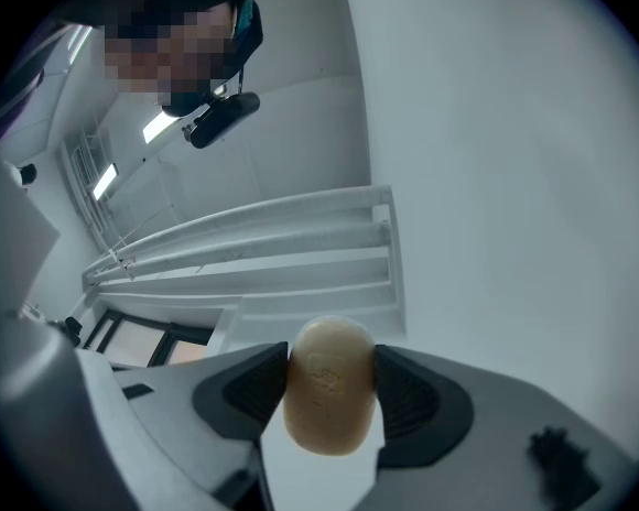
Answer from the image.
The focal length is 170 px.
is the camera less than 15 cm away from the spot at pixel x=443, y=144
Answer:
no
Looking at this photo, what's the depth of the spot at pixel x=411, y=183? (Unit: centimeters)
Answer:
49.0 cm.
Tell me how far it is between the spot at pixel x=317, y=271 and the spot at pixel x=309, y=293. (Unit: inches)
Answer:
Somewhere around 5.9 in.
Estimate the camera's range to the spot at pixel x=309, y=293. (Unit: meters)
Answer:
Roughly 1.015 m from the viewpoint.
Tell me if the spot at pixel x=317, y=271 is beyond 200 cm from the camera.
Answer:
no
